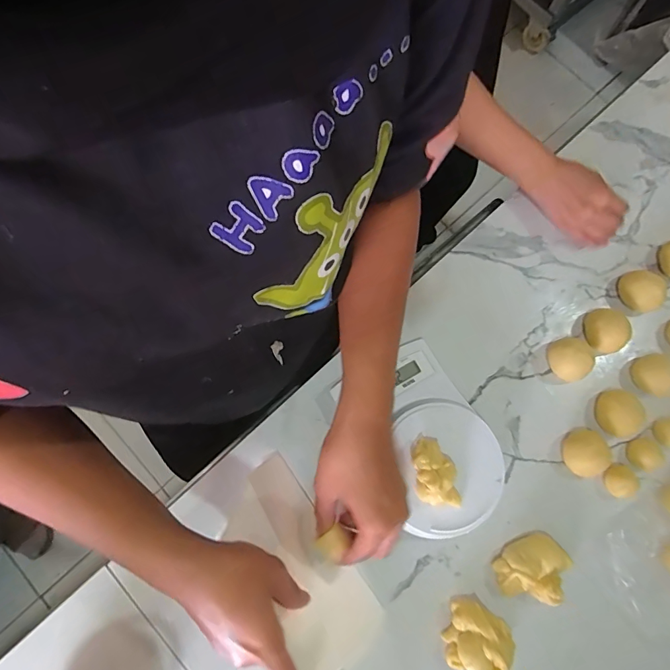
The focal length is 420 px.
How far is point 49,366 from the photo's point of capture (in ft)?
0.611

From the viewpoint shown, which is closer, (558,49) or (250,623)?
(250,623)

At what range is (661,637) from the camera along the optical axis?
42.6 cm

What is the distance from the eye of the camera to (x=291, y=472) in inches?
17.68

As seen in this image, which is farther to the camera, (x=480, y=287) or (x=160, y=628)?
(x=480, y=287)

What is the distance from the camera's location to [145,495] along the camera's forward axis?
0.324 m

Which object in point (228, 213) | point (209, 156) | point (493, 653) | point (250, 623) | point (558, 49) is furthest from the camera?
point (558, 49)

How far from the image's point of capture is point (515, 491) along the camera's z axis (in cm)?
45.9

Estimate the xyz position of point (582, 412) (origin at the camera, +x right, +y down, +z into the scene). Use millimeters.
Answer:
(282, 88, 482)

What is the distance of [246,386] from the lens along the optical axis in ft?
1.101

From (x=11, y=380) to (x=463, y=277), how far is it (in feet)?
1.481

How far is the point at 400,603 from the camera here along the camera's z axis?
1.425ft

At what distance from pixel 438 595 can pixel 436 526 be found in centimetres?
8.4

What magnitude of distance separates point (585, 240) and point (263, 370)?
423 mm

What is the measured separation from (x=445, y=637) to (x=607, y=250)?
476mm

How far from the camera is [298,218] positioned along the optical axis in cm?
19.1

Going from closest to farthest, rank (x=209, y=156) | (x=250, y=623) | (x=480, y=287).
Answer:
(x=209, y=156) < (x=250, y=623) < (x=480, y=287)

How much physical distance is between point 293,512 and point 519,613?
250mm

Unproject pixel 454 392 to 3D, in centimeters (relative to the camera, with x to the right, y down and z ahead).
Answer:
(12.8, 6.1, 45.3)

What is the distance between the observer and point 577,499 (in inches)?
17.91

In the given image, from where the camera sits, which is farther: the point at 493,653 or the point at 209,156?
the point at 493,653

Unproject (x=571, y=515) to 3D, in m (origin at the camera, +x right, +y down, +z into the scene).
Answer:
(0.251, 0.192, 0.449)

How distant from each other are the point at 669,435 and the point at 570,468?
0.404ft
